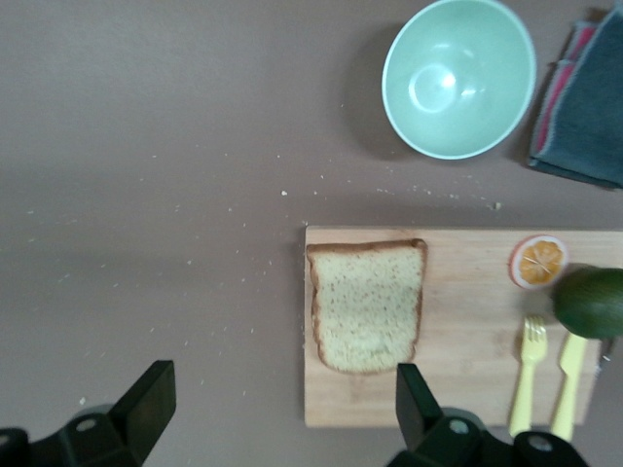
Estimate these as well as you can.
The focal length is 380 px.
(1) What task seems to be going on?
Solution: Preparing food, or clearing up around it.
(2) Is the slice seen at x=368, y=305's width under 0.15 metres? Reply YES or NO.
Solution: YES
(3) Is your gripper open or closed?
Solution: Your gripper is open.
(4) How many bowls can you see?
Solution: There is one bowl.
